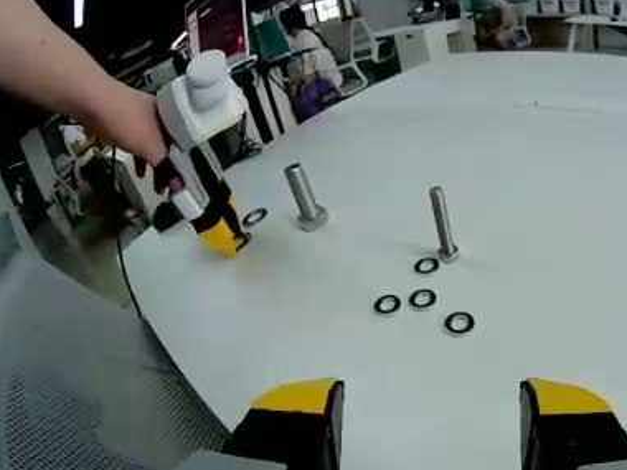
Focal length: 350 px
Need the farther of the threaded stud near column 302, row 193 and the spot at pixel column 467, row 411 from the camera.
The threaded stud near column 302, row 193
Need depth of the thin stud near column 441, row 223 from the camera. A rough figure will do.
24 cm
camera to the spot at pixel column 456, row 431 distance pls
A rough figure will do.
15 cm
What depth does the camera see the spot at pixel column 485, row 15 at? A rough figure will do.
295 cm
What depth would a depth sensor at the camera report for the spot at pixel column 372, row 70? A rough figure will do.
334 cm
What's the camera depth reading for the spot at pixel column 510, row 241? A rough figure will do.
24 cm
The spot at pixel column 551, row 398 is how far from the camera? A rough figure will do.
8 cm
